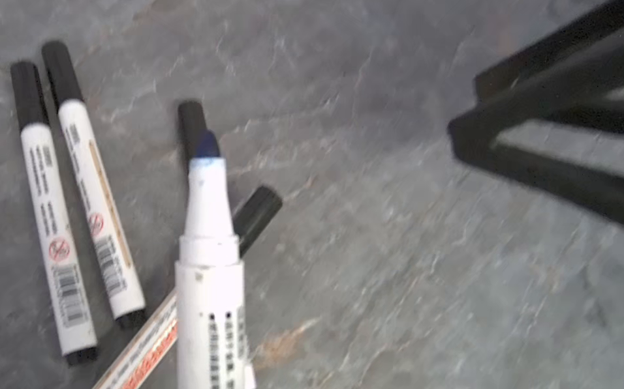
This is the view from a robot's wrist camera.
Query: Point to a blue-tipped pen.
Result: x=209, y=321
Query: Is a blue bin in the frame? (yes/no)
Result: no
